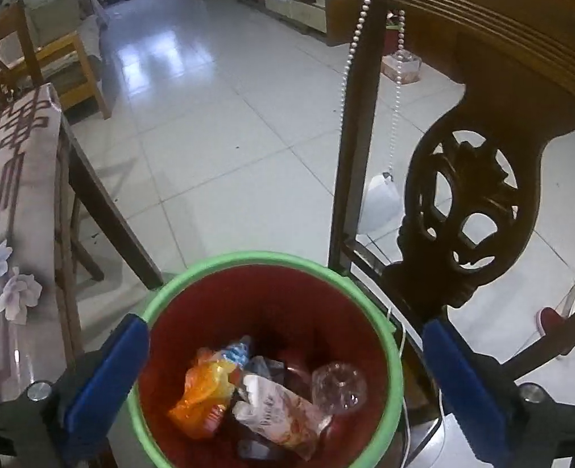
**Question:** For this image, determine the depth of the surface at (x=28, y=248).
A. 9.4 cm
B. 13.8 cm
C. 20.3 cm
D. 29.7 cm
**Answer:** D.

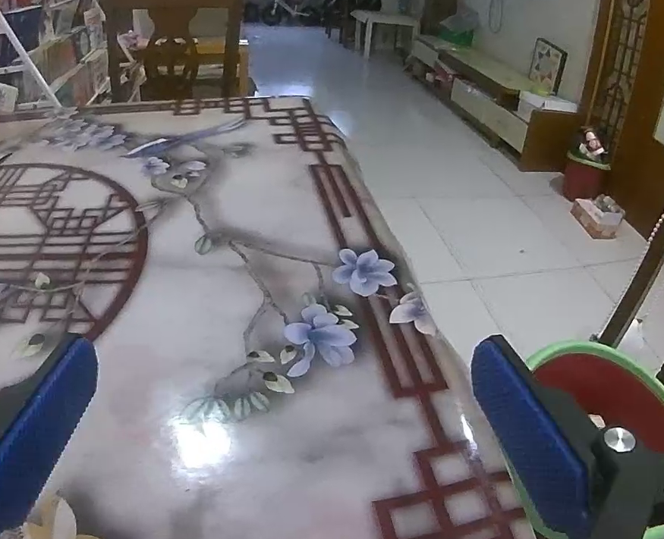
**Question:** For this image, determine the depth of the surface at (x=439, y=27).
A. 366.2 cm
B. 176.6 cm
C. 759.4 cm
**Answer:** A.

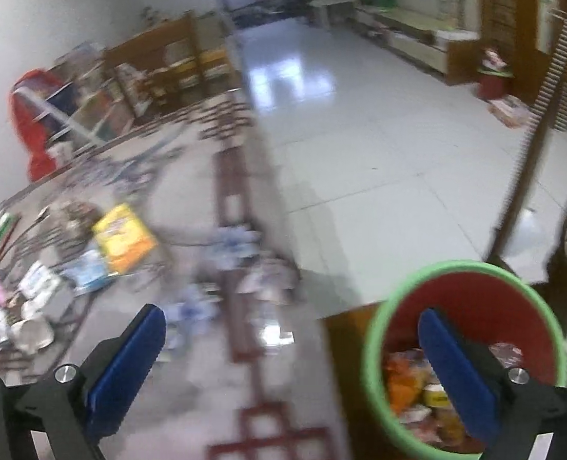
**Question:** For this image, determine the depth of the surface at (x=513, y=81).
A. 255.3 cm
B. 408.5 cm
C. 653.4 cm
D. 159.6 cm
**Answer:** D.

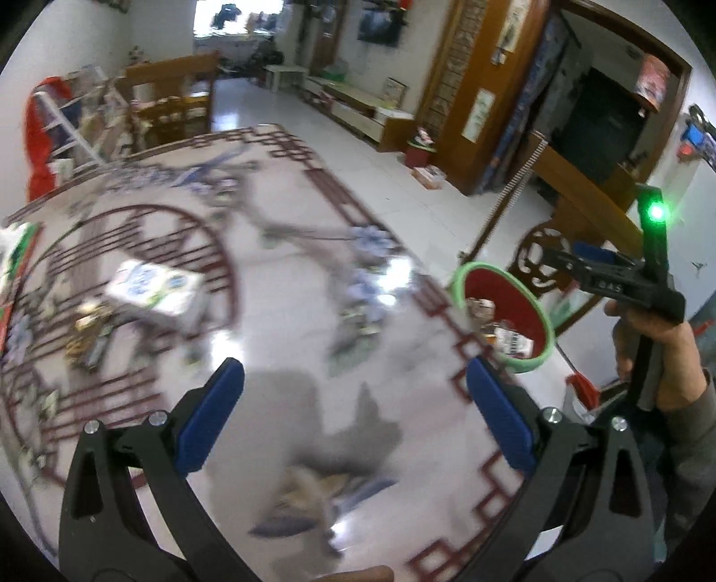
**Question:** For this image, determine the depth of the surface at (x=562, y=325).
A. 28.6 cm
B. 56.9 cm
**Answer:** B.

